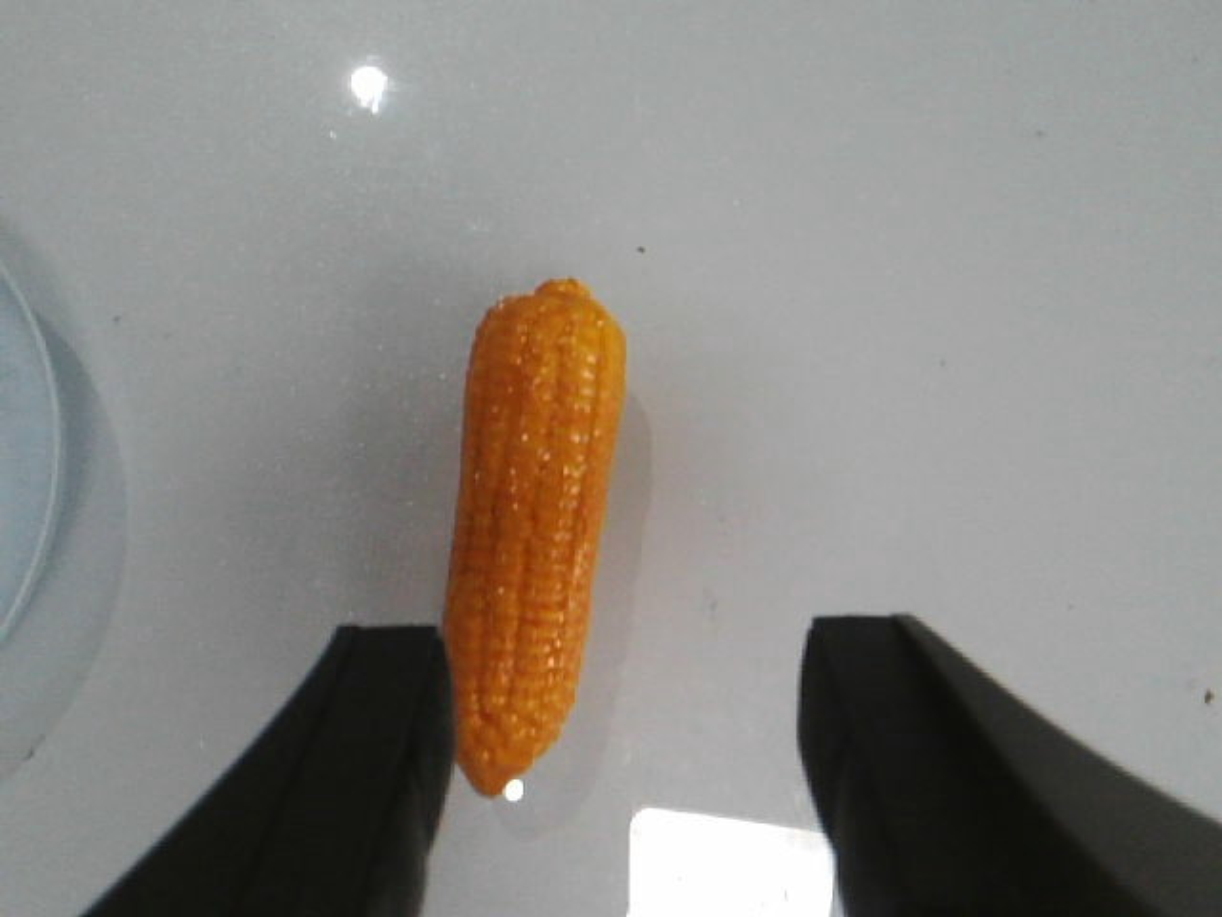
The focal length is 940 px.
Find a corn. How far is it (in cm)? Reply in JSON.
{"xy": [545, 373], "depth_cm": 24.5}
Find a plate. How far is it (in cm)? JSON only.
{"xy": [31, 430], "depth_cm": 28.2}
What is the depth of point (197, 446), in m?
0.284
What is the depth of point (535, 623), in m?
0.242
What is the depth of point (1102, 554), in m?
0.289
